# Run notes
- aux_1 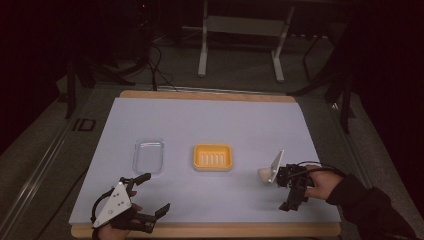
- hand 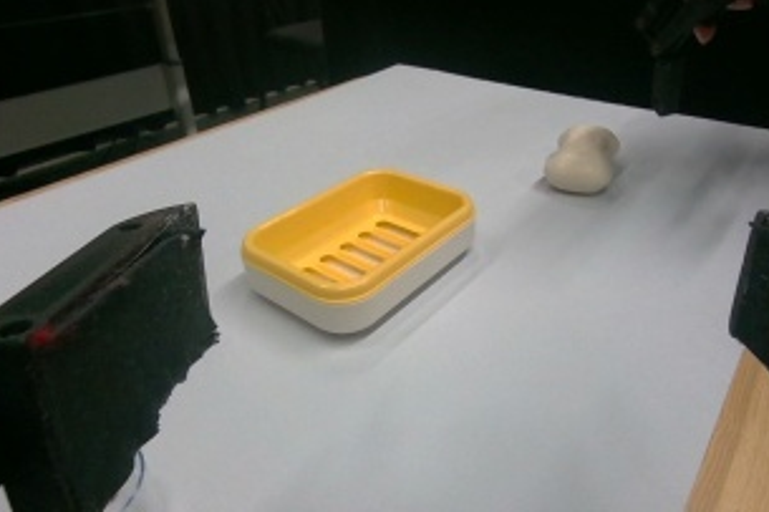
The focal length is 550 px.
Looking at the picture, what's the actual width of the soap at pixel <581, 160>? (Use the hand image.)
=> Somewhere near 51 millimetres.
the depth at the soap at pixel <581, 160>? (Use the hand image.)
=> I'd estimate 417 millimetres.
